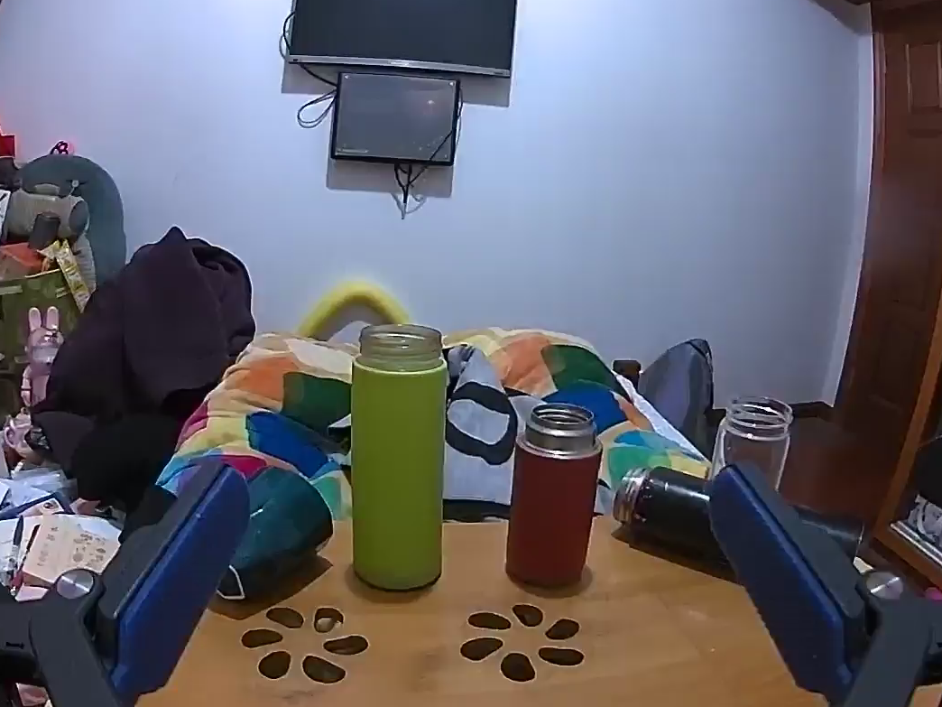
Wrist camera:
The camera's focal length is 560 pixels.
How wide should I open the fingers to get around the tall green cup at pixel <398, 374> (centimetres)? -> About 6.0 cm across.
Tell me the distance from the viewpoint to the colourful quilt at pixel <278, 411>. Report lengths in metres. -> About 0.843 m from the camera.
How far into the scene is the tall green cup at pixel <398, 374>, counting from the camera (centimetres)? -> It's about 33.7 cm away.
